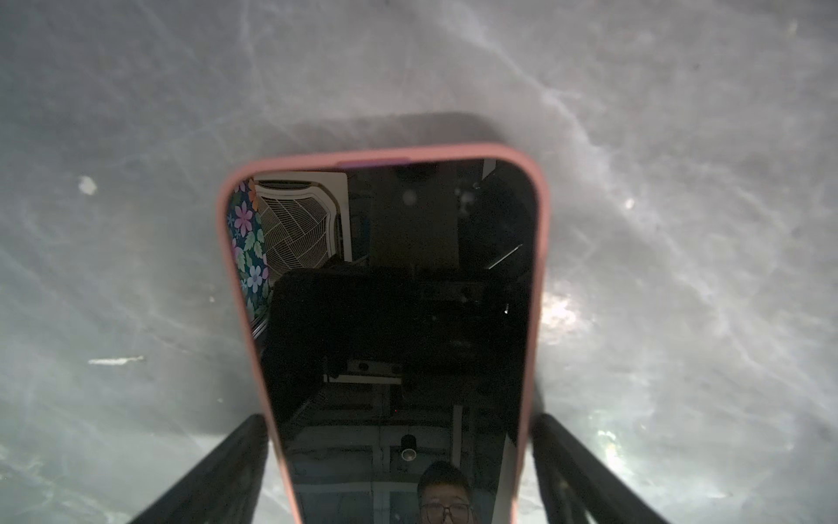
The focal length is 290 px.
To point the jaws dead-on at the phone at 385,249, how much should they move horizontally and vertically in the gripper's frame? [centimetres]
Move 0.4 centimetres to the left and 5.6 centimetres up.
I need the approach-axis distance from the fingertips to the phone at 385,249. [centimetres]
That'd be 1.1 centimetres.
